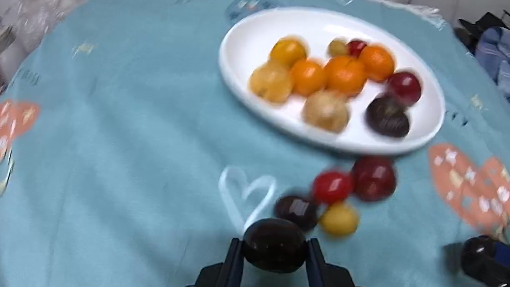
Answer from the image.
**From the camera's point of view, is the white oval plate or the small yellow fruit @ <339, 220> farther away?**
the white oval plate

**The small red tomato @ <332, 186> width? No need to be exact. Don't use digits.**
three centimetres

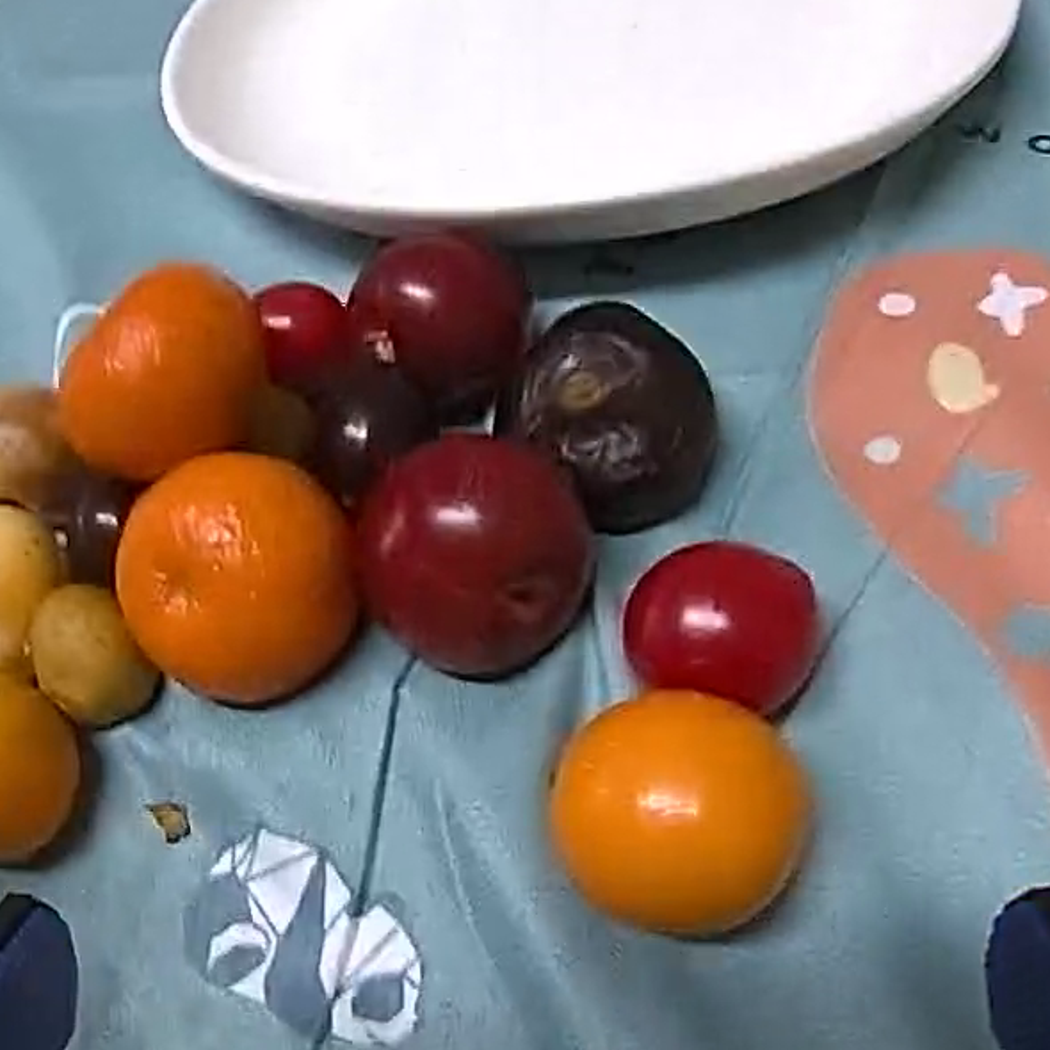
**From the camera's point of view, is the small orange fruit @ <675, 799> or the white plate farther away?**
the white plate

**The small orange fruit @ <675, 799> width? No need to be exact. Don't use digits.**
four centimetres

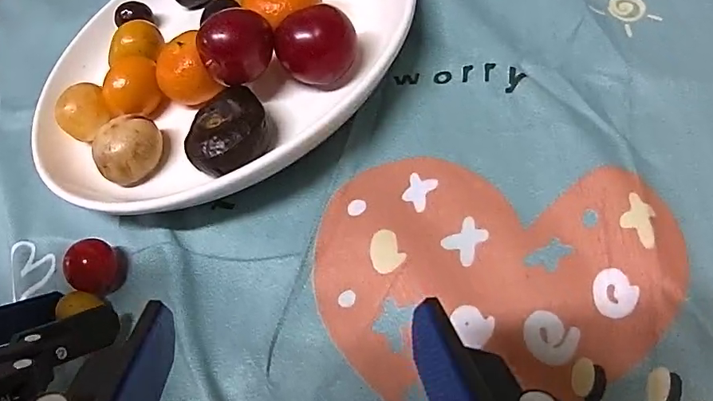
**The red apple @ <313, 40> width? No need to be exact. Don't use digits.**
four centimetres

